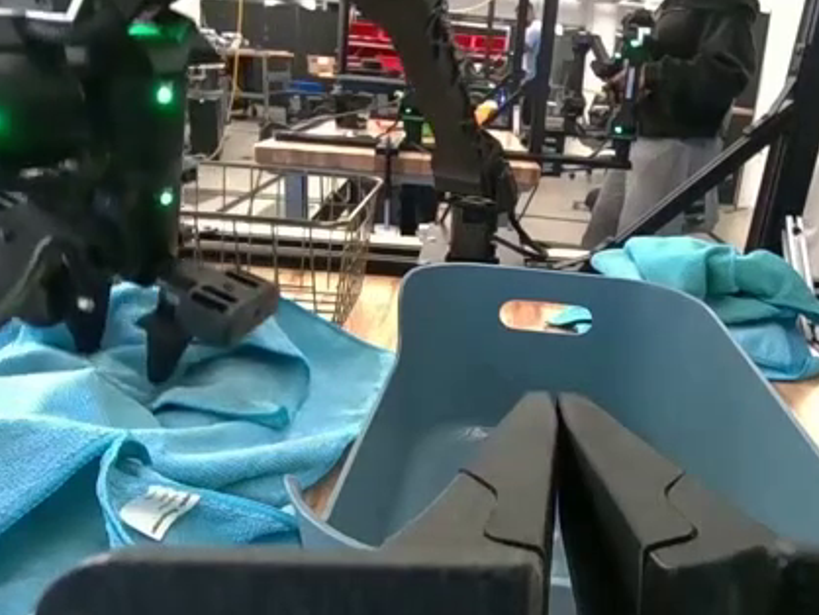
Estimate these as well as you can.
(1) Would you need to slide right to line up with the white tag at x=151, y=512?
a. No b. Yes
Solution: a
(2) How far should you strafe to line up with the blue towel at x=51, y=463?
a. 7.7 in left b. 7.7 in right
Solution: a
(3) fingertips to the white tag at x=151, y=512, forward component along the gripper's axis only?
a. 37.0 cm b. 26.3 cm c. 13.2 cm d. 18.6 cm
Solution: c
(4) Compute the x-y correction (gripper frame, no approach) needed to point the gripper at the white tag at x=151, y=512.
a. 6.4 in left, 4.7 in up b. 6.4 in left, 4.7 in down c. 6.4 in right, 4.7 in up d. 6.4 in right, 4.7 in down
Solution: b
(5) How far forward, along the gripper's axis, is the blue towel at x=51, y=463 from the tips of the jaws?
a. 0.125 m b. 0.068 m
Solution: a
